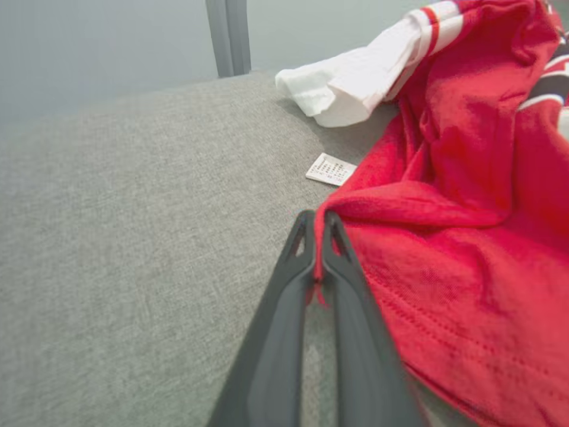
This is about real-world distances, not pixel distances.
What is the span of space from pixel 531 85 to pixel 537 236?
6.5 cm

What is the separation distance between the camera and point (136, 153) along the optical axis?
0.195 metres

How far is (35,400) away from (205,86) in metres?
0.260

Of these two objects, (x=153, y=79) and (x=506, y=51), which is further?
(x=153, y=79)

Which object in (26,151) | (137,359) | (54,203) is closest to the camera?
(137,359)

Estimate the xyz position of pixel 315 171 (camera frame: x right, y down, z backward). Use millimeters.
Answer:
(19, -26, -174)

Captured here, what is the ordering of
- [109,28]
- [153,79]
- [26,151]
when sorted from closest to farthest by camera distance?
[26,151], [109,28], [153,79]

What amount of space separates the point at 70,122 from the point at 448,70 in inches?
10.68

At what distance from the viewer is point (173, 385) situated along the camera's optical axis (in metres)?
0.105

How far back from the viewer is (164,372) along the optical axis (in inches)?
4.25

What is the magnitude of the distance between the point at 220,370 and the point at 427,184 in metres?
0.124

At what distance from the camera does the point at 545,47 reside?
11.7cm

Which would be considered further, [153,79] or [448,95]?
[153,79]

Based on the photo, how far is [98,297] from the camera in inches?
5.00

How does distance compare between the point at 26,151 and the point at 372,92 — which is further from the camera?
the point at 26,151

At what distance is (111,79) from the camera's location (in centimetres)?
49.8

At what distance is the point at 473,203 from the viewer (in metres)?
0.128

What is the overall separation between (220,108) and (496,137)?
19.8 centimetres

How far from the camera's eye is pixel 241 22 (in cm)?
53.1

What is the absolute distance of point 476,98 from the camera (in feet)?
0.398

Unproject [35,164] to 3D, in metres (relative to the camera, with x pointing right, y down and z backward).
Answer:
(-0.160, -0.032, -0.190)

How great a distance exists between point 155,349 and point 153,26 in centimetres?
53.6

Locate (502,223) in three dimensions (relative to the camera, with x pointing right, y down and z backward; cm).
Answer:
(10.1, 0.5, -12.5)
